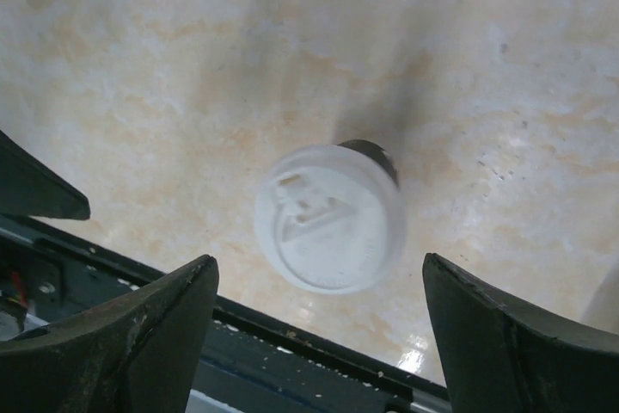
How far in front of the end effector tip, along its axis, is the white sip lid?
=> ~4.7 cm.
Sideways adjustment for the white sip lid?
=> Right 0.3 cm.
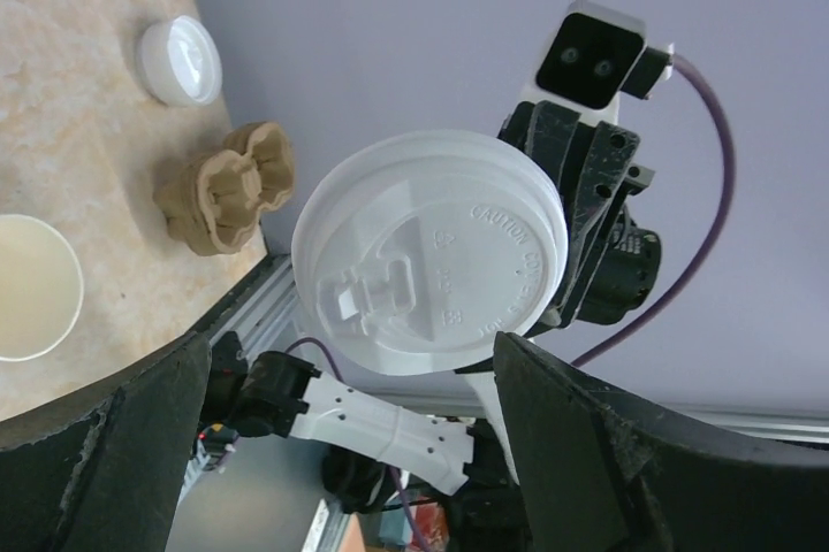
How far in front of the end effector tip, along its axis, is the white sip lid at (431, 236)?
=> ~2.5 cm.
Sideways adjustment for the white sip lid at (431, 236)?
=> Right 2.5 cm.
